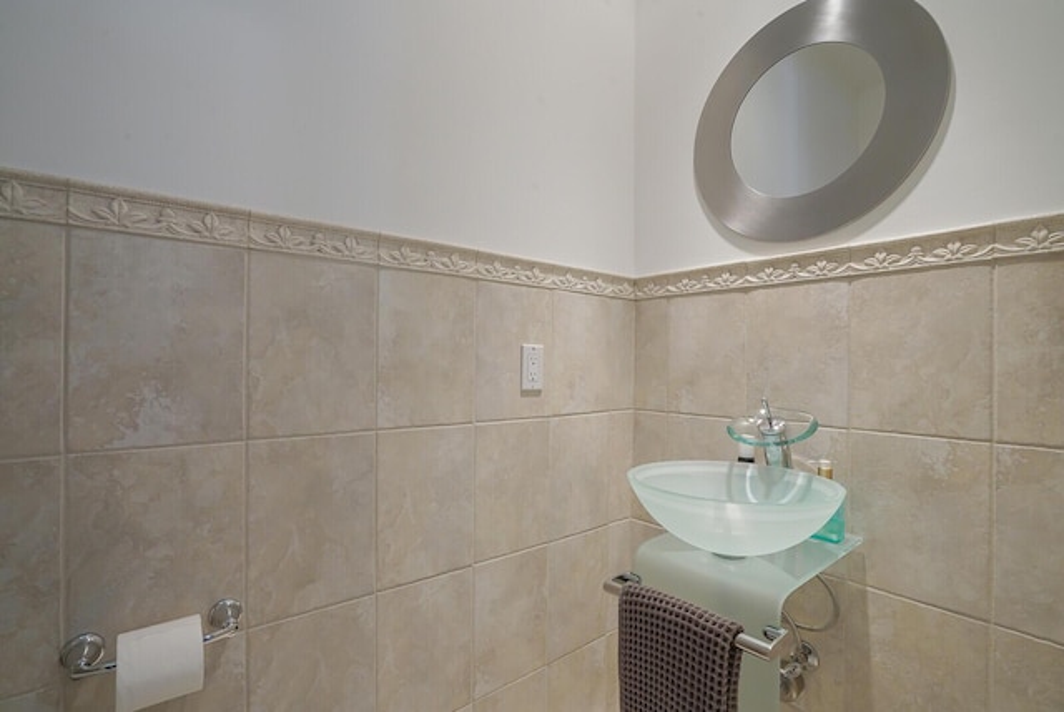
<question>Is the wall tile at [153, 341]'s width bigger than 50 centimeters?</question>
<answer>No.</answer>
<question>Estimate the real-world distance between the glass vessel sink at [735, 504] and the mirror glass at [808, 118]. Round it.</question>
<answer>67 centimeters.</answer>
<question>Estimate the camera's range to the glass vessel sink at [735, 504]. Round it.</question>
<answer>74 centimeters.</answer>
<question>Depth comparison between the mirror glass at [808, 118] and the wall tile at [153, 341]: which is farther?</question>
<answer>The mirror glass.</answer>
